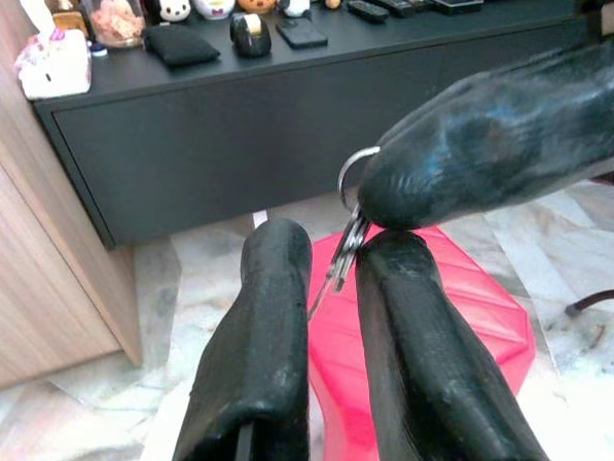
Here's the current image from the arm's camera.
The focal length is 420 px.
For this image, determine the depth of the keys at pixel (347, 254).
A) 18.6 centimeters B) 10.8 centimeters C) 32.2 centimeters
B)
What's the extra depth of the spot at (560, 251) beyond the spot at (97, 412)?
A) 29.2 centimeters B) 13.6 centimeters
A)
which is nearer, the spot at (38, 98) or the spot at (483, 282)
A) the spot at (483, 282) B) the spot at (38, 98)
A)
